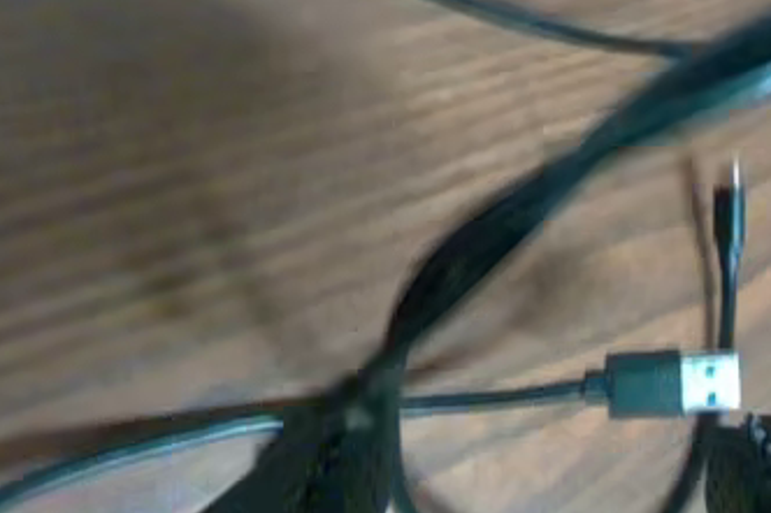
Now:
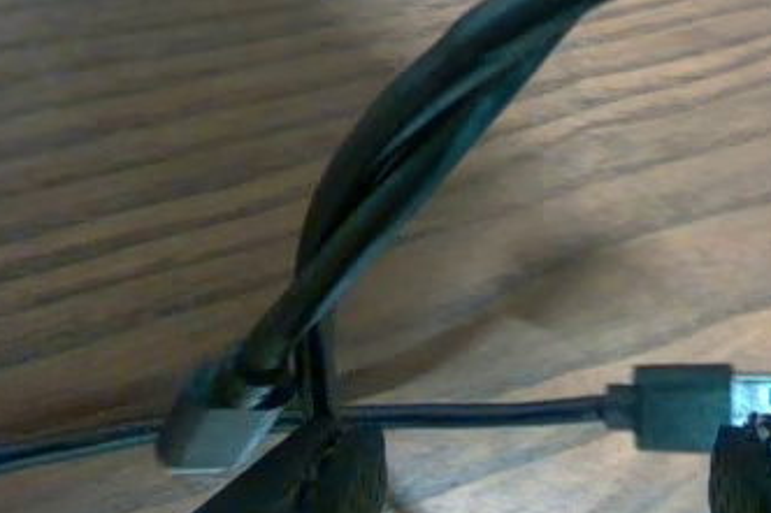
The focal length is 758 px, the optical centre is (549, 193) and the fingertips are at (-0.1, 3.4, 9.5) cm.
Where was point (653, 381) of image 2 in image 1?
[621, 366]
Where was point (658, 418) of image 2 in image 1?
[626, 395]
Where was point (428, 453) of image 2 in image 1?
[439, 436]
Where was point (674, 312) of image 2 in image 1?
[621, 312]
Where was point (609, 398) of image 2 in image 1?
[588, 381]
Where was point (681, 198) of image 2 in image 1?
[622, 220]
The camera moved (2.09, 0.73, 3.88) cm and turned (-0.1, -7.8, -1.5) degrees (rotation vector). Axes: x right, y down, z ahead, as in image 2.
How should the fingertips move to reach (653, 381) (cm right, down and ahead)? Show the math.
In image 1: (621, 366)
Lens distortion: small
Without the rotation = (621, 366) rotated by (0.1, 7.8, 1.5) degrees = (722, 372)
Parallax in x = 722 - 653 = 69 px
Pixels from centre = 722 - 549 = 173 px
Depth = (focal length · move right - pixels from centre · move ahead) / parallax = (758 · 2.09 - 173 · 3.88) / 69 = (1584.22 - 671.24) / 69 = 912.98 / 69 = 13.2 cm
Right of the camera = (x - centre x) · depth / focal length = (653 - 549) · 13.2 / 758 = 1.8 cm
Down from the camera = (y - centre y) · depth / focal length = (381 - 193) · 13.2 / 758 = 3.3 cm
From the fingertips = (right, down, depth) - fingertips = (1.8, 3.3, 13.2) - (-0.1, 3.4, 9.5) = (1.9, -0.1, 3.7) cm
Would the fingertips close on that exact spot? no
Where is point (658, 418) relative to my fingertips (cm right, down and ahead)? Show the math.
In image 1: (626, 395)
Lens distortion: small
Without the rotation = (626, 395) rotated by (0.1, 7.8, 1.5) degrees = (727, 402)
Parallax in x = 727 - 658 = 69 px
Pixels from centre = 727 - 549 = 178 px
Depth = (focal length · move right - pixels from centre · move ahead) / parallax = (758 · 2.09 - 178 · 3.88) / 69 = (1584.22 - 690.64) / 69 = 893.58 / 69 = 13.0 cm
Right of the camera = (x - centre x) · depth / focal length = (658 - 549) · 13.0 / 758 = 1.9 cm
Down from the camera = (y - centre y) · depth / focal length = (418 - 193) · 13.0 / 758 = 3.9 cm
From the fingertips = (right, down, depth) - fingertips = (1.9, 3.9, 13.0) - (-0.1, 3.4, 9.5) = (2.0, 0.5, 3.5) cm
Would the fingertips close on that exact spot? no
